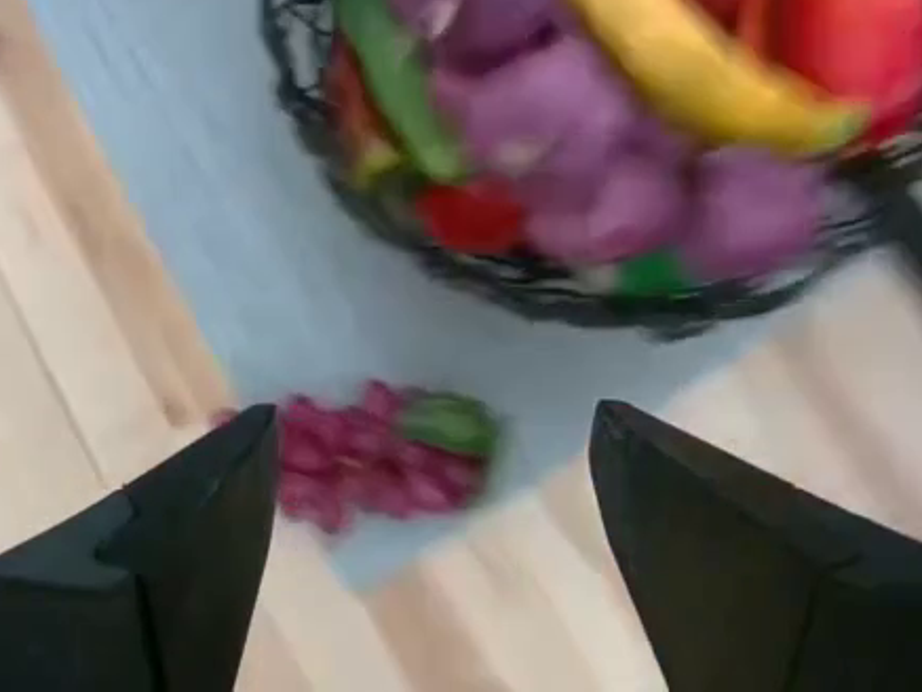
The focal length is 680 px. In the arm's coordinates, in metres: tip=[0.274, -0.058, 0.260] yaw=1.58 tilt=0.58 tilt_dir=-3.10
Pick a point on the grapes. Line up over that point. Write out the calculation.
Grapes: pixel (366, 450)
Where the gripper would land: (397, 455)
Gap right in the image: about -0.016 m
Gap up in the image: about 0.003 m
Image right, in the arm's axes = (cos(yaw), sin(yaw)) = (cos(1.58), sin(1.58)) = (-0.009, 1.000)
Image up, in the arm's axes = (-sin(yaw), cos(yaw)) = (-1.000, -0.009)
Move = gap right * image right + gap up * image up = -0.016 * (-0.009, 1.000) + 0.003 * (-1.000, -0.009) = (-0.003, -0.016) m
Target = tip + move = (0.274, -0.058) + (-0.003, -0.016) = (0.271, -0.074) m
Distance to move = sqrt((-0.003)^2 + (-0.016)^2) = 0.016 m
Lined up already (within 0.02 m)? 0.016 < 0.02, so yes
